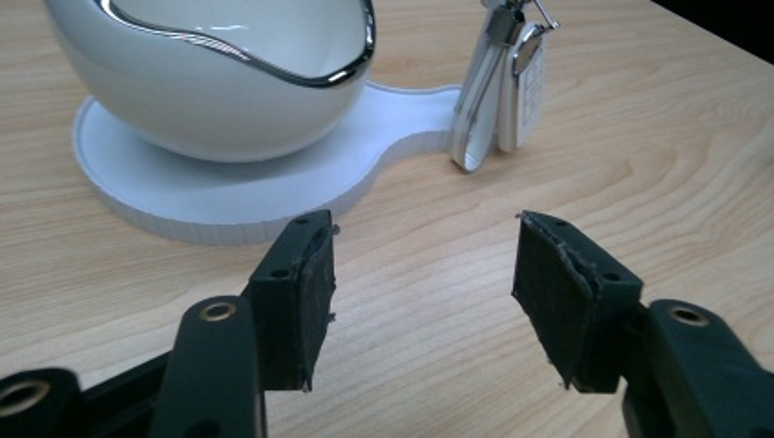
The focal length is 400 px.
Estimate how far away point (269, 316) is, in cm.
7.3
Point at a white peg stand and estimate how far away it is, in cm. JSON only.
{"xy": [205, 203], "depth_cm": 18.6}
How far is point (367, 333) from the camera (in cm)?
17.2
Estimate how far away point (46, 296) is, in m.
0.160
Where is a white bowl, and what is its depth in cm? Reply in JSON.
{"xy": [229, 77], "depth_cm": 14.2}
